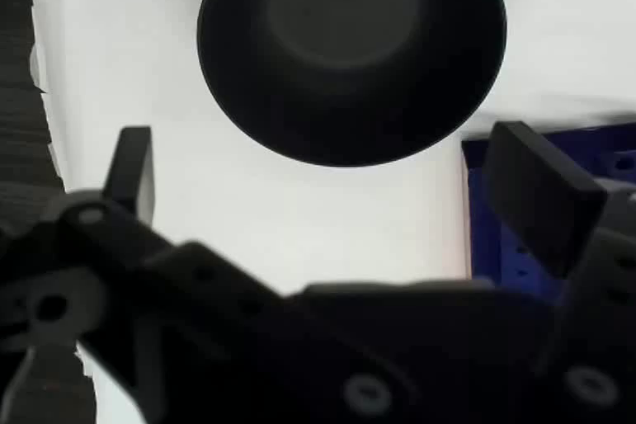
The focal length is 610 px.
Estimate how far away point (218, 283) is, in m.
0.086
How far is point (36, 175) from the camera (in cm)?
173.2
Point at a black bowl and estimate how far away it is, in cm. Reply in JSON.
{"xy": [353, 15], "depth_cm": 41.6}
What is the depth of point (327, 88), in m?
0.441
